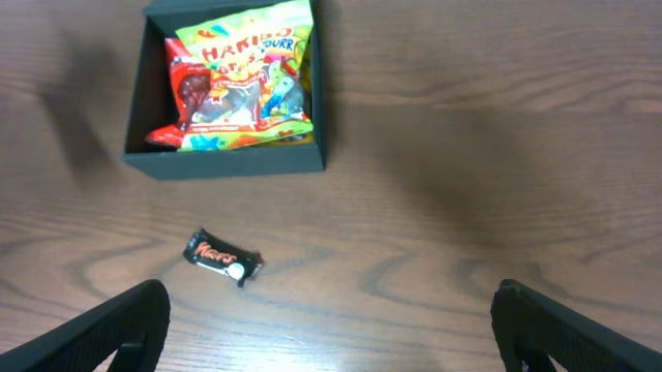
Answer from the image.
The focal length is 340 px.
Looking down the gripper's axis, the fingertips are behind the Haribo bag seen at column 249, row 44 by 30.8 cm.
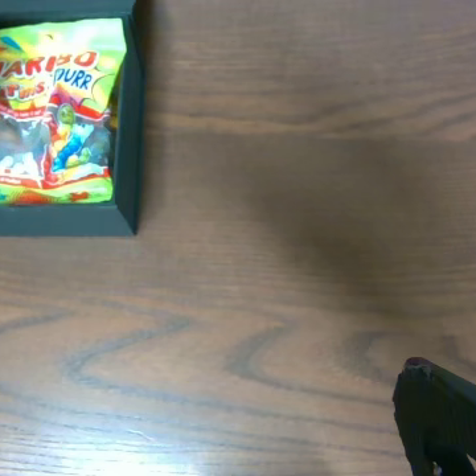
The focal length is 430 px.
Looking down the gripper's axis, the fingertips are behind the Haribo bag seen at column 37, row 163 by 25.0 cm.
